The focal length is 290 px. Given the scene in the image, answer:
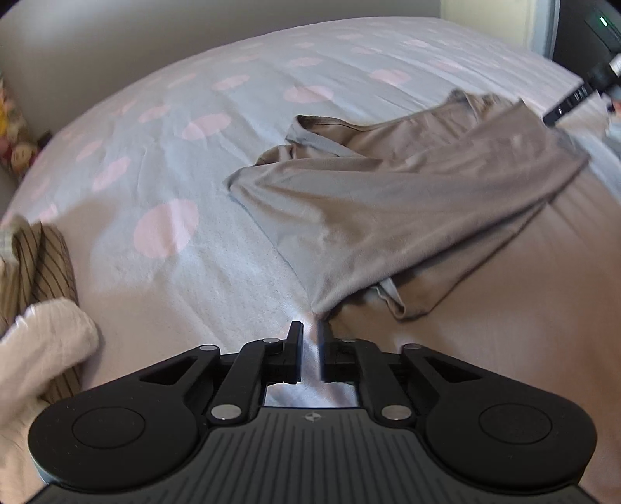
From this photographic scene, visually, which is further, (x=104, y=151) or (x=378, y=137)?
(x=104, y=151)

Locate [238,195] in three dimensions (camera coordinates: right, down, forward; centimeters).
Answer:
(-6.0, -5.0, 22.6)

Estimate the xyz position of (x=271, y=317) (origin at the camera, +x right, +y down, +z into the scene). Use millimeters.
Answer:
(-26, 37, 176)

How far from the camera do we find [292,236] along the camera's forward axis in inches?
7.67

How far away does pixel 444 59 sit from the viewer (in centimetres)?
43.6

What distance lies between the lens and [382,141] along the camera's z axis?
26.0 cm

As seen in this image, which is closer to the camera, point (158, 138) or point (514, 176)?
point (514, 176)

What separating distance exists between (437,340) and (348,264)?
0.234 feet

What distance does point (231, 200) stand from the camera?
0.793 ft

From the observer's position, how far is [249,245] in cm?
21.1

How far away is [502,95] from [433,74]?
123 mm

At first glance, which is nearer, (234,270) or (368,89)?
(234,270)

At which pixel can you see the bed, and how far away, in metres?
(233, 58), 0.564 metres

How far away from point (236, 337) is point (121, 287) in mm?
120

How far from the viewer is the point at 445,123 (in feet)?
0.91

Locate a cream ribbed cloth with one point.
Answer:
(43, 349)

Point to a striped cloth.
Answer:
[43,264]

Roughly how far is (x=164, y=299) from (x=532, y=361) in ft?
0.84

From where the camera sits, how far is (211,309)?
18.4 centimetres

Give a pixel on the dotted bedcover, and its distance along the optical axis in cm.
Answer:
[163, 163], 29.9 cm

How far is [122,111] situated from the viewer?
1.601ft
